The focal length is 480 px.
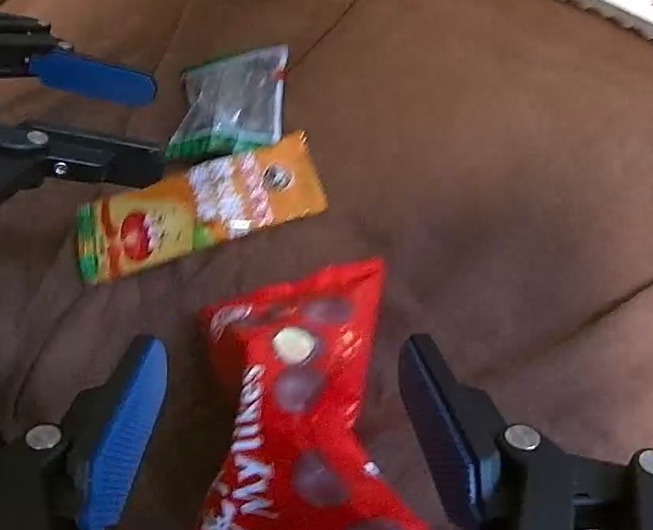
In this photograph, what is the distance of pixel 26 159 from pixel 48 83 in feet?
0.254

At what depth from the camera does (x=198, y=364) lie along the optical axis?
0.198 meters

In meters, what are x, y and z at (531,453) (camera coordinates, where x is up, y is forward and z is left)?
(-0.034, 0.075, -0.036)

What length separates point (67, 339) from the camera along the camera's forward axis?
0.212 meters

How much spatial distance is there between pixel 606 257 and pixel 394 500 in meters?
0.131

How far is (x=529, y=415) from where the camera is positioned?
16.2cm

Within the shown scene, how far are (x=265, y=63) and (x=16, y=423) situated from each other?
242 mm

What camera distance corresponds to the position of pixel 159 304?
0.212m

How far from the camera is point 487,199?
0.659 ft

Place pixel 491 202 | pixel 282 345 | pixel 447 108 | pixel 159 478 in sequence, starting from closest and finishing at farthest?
1. pixel 282 345
2. pixel 159 478
3. pixel 491 202
4. pixel 447 108

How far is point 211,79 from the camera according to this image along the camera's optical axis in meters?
0.247

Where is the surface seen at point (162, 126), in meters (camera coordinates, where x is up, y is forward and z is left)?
(0.079, 0.258, 0.094)

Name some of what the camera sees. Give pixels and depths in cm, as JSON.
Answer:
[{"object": "red bag", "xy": [301, 421], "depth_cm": 13.0}]

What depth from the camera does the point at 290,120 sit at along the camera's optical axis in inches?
9.55

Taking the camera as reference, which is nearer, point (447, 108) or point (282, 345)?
point (282, 345)

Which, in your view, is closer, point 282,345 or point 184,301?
point 282,345

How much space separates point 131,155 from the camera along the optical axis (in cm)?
15.6

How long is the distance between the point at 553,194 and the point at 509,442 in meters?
0.148
